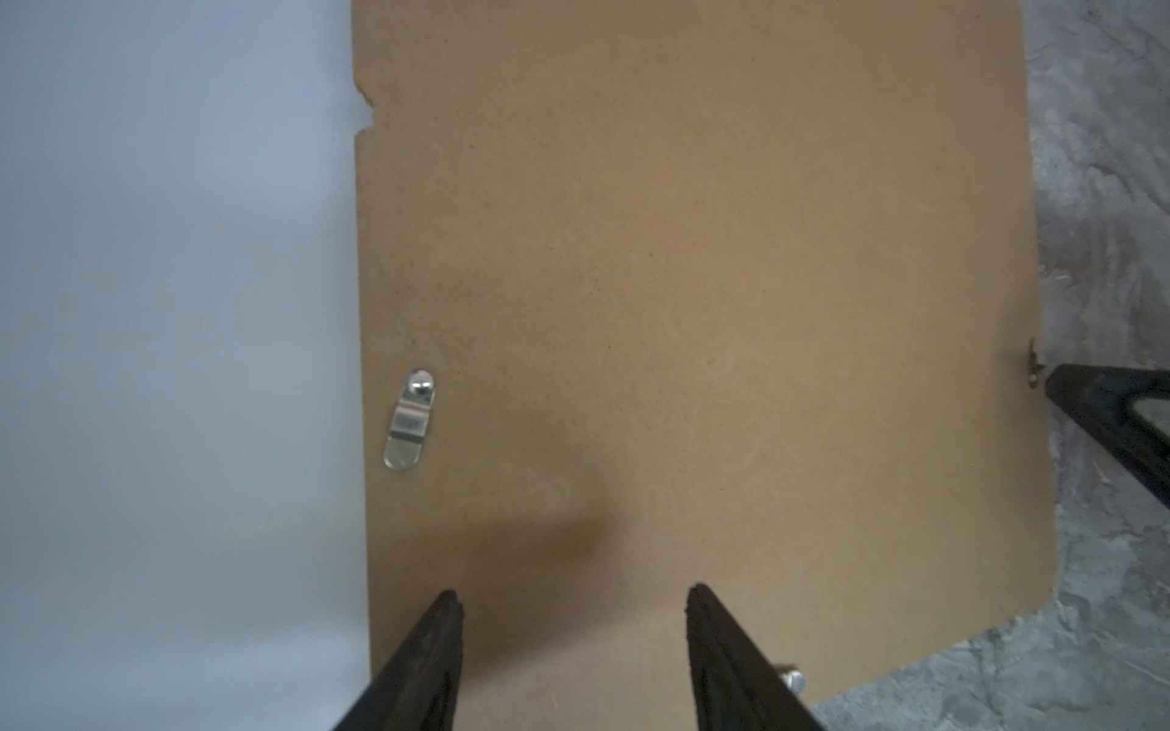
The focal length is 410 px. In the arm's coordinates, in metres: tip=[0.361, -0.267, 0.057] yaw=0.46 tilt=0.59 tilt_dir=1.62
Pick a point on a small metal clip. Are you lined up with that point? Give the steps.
Small metal clip: pixel (412, 412)
Spot straight below the gripper: (546, 572)
Gap right in the picture ≈ -0.036 m
Gap up in the picture ≈ 0.044 m
Picture right, in the arm's axes = (cos(yaw), sin(yaw)) = (cos(0.46), sin(0.46)) = (0.896, 0.444)
Picture up, in the arm's axes = (-sin(yaw), cos(yaw)) = (-0.444, 0.896)
Move = gap right × picture right + gap up × picture up = -0.036 × (0.896, 0.444) + 0.044 × (-0.444, 0.896) = (-0.052, 0.023) m
Goal = tip + move = (0.361, -0.267) + (-0.052, 0.023) = (0.309, -0.244) m
Length of the move = √((-0.052)² + 0.023²) = 0.057 m
Lined up (within 0.02 m)? 0.057 ≥ 0.02, so no
